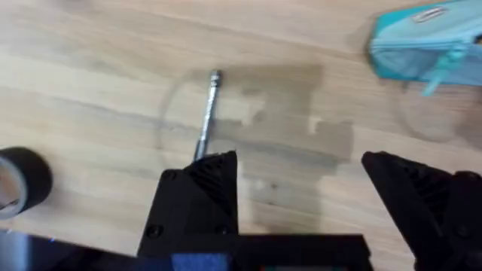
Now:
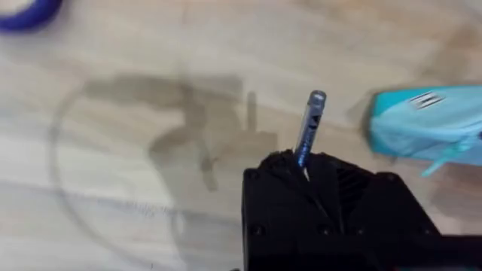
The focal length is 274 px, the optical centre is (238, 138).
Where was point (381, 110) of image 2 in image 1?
[379, 30]
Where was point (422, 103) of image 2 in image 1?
[423, 17]
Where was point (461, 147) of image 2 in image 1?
[454, 54]
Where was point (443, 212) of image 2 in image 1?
[475, 145]
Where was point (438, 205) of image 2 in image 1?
[465, 137]
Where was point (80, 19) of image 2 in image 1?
out of view
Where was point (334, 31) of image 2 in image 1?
out of view
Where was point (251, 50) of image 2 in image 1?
out of view
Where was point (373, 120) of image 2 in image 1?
[373, 42]
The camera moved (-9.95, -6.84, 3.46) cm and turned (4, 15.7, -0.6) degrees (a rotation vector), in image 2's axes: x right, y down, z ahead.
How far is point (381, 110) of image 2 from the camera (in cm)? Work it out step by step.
Same point in image 1: (379, 30)
Lens distortion: small
Corrected for the turn = (379, 30) rotated by (-4, -15.7, 0.6) degrees = (293, 61)
Disparity in x = 293 - 381 = -88 px
Pixels from centre = 293 - 238 = 55 px
Depth = (focal length * move right - pixels from centre * move ahead) / disparity = (274 * (-9.95) - 55 * 3.46) / (-88) = (-2726.3 - 190.3) / (-88) = -2916.6 / (-88) = 33.1 cm
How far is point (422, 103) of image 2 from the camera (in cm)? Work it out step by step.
Same point in image 1: (423, 17)
Lens distortion: small
Corrected for the turn = (423, 17) rotated by (-4, -15.7, 0.6) degrees = (327, 54)
Disparity in x = 327 - 422 = -95 px
Pixels from centre = 327 - 238 = 89 px
Depth = (focal length * move right - pixels from centre * move ahead) / disparity = (274 * (-9.95) - 89 * 3.46) / (-95) = (-2726.3 - 307.94) / (-95) = -3034.24 / (-95) = 31.9 cm
